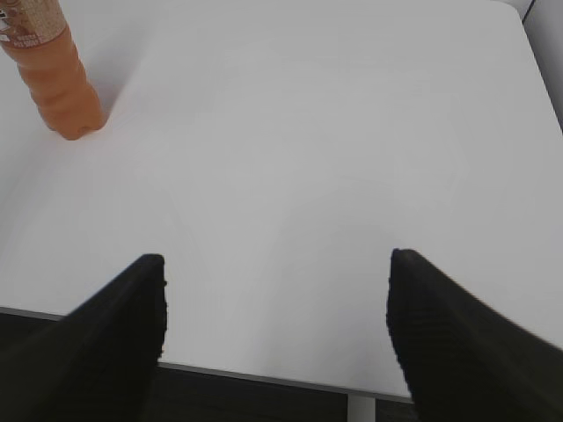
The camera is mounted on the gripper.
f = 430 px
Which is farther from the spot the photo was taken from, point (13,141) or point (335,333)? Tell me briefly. Point (13,141) is farther.
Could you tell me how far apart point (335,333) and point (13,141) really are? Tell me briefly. It's about 0.383 m.
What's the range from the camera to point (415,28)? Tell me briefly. Roughly 0.599 m from the viewpoint.
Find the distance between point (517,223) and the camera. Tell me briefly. About 0.413 m.
